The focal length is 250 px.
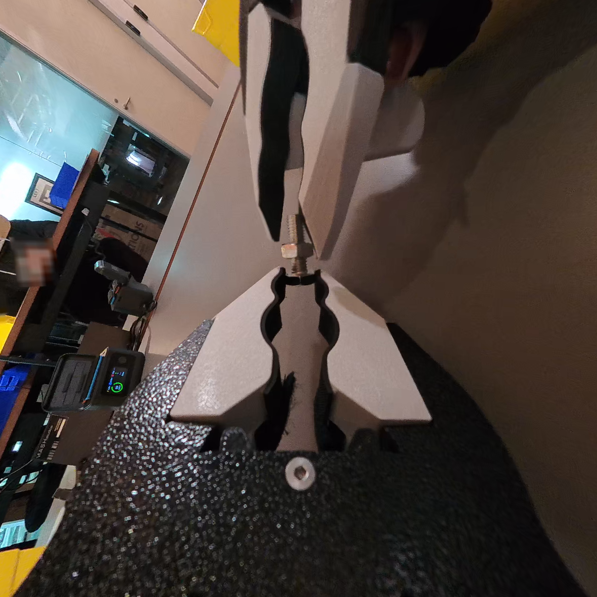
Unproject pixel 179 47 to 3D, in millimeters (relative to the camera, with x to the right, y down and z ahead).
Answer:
(-1626, -3422, 3437)

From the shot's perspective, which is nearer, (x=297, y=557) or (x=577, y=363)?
(x=297, y=557)

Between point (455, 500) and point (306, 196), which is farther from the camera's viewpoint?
point (306, 196)

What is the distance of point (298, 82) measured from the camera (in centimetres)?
12.2

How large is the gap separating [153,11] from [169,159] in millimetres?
1719

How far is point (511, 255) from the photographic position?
100 millimetres

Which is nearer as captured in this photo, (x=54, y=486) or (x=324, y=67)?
(x=324, y=67)

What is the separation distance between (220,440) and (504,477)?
64mm

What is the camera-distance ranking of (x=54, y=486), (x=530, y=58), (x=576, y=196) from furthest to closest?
(x=54, y=486) > (x=530, y=58) > (x=576, y=196)

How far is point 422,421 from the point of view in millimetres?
63

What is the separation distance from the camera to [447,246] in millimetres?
118

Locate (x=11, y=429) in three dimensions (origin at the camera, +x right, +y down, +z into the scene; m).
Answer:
(-1.353, 0.615, 1.190)

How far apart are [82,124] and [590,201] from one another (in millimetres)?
4337

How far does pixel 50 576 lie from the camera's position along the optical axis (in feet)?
0.134

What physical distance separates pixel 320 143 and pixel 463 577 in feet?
0.356

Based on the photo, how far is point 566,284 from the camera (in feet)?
0.283

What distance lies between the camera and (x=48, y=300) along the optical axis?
50.48 inches

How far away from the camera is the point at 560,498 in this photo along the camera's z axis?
7.3cm

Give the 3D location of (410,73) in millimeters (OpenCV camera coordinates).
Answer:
(49, -100, 112)

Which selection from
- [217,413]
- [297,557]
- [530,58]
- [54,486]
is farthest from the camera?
[54,486]

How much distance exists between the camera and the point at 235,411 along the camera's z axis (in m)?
0.065

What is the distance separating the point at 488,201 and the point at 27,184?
159.93 inches

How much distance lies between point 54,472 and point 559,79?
106.39 inches
